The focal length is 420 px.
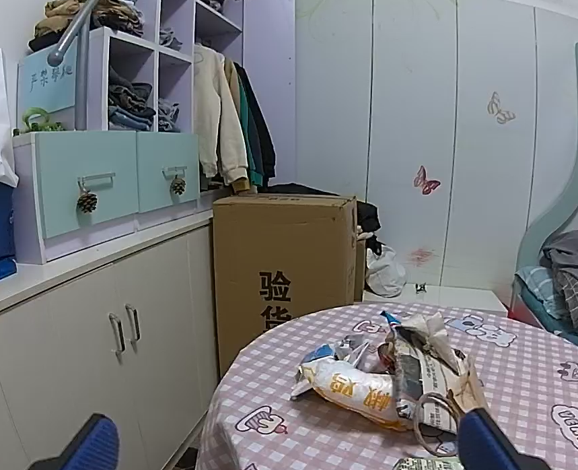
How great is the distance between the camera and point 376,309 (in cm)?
73.9

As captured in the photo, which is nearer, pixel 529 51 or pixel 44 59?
pixel 44 59

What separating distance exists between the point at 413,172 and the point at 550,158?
69.7cm

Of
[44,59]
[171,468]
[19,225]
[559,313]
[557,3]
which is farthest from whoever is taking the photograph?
[557,3]

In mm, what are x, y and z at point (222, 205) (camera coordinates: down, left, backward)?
(-101, 218, -1358)

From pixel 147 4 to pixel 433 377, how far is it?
1351 mm

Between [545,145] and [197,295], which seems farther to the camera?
[545,145]

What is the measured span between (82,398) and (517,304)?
181.7 centimetres

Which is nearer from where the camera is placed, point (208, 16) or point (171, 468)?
point (171, 468)

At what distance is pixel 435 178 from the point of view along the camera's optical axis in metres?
1.85

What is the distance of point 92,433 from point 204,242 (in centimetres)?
131.0

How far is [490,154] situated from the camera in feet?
5.78

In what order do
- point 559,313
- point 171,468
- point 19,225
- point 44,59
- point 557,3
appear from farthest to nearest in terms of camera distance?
point 557,3 > point 559,313 > point 171,468 > point 44,59 > point 19,225

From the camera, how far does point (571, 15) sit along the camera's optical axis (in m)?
1.51

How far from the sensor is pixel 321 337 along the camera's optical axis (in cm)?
62.0

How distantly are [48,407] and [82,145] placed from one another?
0.60 metres

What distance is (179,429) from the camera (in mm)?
1204

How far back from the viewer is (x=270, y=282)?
53.63 inches

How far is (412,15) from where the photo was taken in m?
1.73

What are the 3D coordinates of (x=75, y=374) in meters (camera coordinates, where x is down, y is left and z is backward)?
(0.282, 0.458, -0.765)

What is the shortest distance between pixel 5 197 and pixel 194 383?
880mm

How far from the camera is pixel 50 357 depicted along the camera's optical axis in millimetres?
693

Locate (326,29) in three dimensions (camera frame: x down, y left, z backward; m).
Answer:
(-1.009, -0.177, -1.844)
